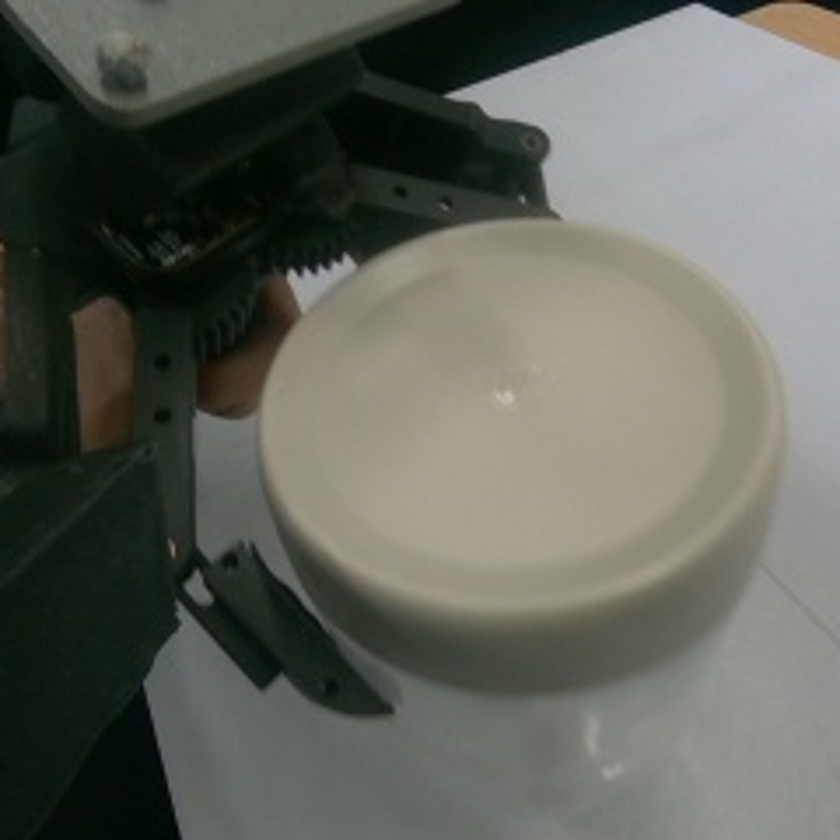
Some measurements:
Planning a pinch grasp on the cream lid at (x=523, y=404): how wide is it? Reply in plain English.

Somewhere near 0.072 m.

